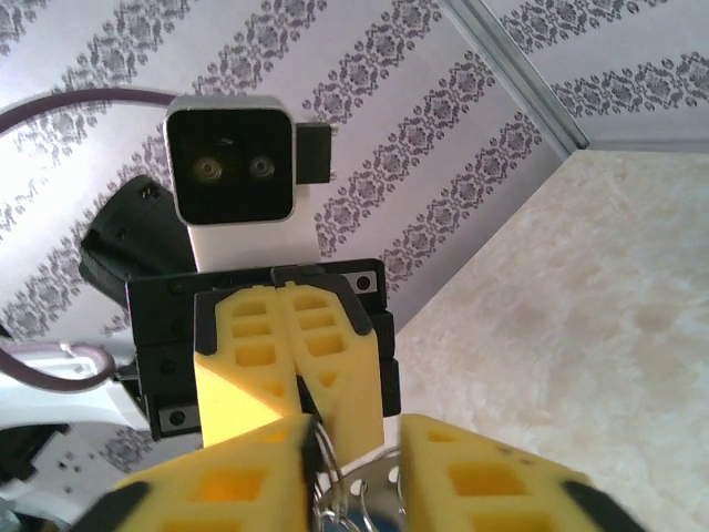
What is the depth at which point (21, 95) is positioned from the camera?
0.62 metres

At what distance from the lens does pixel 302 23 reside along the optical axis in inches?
25.71

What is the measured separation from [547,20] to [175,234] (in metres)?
0.59

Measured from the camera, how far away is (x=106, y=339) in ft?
1.06

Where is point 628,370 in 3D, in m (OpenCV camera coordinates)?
(0.246, 0.090, 0.387)

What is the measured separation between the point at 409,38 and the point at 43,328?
764 mm

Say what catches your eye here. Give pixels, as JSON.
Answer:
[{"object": "keys", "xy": [360, 502]}, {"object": "keyring", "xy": [324, 442]}]

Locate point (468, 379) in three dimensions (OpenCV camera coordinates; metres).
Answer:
(0.141, 0.136, 0.542)

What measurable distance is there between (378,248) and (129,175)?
1.375 feet

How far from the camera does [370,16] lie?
664 millimetres

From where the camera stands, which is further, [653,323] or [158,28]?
[158,28]

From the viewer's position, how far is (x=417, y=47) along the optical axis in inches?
27.02

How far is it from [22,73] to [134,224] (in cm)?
59.4

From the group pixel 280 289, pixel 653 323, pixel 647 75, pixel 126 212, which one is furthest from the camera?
pixel 647 75

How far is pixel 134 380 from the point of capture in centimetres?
27.8

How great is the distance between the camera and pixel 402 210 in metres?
0.76

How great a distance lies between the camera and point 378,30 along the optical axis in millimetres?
671

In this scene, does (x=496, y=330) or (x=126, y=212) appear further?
(x=496, y=330)
